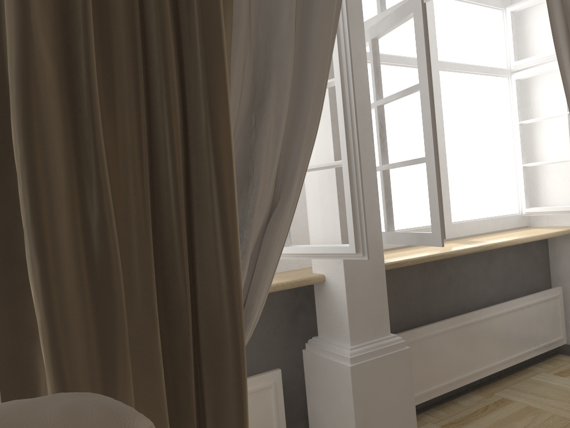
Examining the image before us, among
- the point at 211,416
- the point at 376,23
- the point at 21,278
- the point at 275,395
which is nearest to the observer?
the point at 21,278

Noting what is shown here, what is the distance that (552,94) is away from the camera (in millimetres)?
3038

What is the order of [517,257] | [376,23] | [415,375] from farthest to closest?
[517,257] > [415,375] > [376,23]

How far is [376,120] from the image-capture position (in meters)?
2.09

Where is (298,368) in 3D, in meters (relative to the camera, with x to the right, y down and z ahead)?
(0.06, 0.66, 2.11)

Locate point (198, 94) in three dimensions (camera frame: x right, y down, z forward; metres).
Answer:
(-0.18, -0.25, 1.05)

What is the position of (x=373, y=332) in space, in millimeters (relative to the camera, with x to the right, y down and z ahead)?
(335, 446, 1860)

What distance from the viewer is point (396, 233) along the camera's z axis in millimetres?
2032

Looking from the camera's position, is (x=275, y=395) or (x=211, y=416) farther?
(x=275, y=395)

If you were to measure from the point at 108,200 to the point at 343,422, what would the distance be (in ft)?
4.25

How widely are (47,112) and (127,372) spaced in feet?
1.58

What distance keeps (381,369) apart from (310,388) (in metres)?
0.32

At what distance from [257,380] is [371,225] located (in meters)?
0.73

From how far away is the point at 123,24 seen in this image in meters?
1.00

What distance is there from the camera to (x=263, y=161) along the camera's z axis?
1195 mm

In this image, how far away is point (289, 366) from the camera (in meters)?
2.09

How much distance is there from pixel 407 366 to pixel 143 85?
1.42m

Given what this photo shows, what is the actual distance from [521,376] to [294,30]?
8.05 ft

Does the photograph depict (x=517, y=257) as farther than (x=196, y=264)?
Yes

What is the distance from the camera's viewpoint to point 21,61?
817mm

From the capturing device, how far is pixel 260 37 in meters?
1.27

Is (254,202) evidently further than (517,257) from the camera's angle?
No

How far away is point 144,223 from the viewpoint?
3.35 feet
